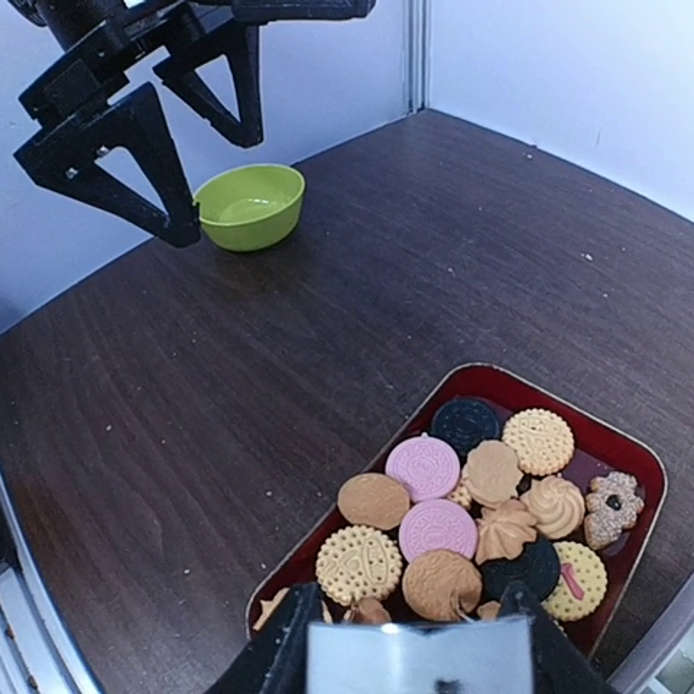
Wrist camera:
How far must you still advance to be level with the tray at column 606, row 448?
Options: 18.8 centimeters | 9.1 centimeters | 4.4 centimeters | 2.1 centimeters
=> 18.8 centimeters
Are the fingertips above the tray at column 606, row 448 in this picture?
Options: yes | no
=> no
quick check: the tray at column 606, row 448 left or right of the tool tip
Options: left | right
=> right
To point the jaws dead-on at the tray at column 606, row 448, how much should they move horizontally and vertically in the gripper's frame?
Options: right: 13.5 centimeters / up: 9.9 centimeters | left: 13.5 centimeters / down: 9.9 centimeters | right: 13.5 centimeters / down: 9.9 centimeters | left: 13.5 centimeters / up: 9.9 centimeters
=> right: 13.5 centimeters / down: 9.9 centimeters
